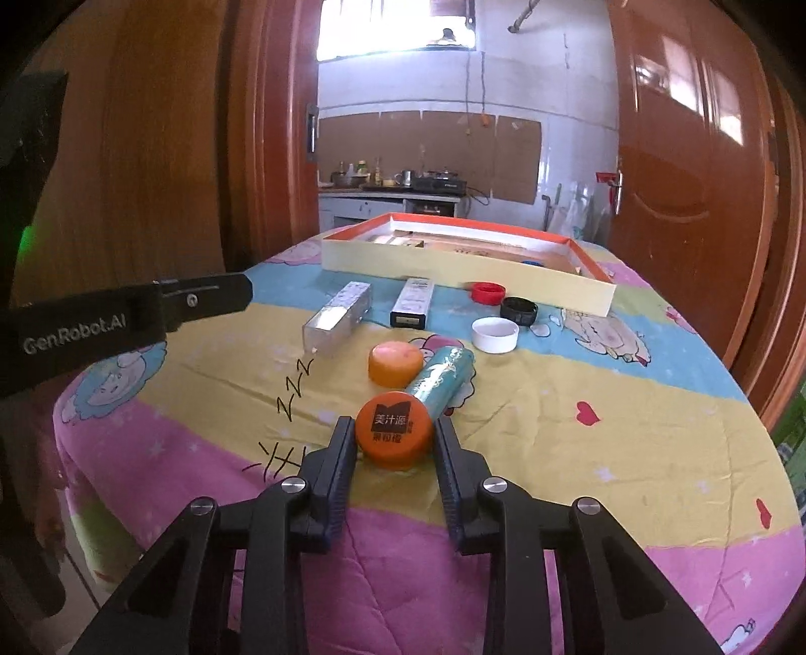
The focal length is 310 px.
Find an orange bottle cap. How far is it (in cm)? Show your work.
Position in the image: (393, 426)
Edges: (367, 456), (421, 402)
Size in the image = sqrt((421 - 367)^2 + (456 - 402)^2) = 76 px
Actual size: about 2.8 cm
Depth = focal length * actual size / size in the image = 310 * 2.8 / 76 = 11.4 cm
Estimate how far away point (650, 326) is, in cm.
23.8
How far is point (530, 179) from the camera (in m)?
1.890
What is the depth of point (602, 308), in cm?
24.5
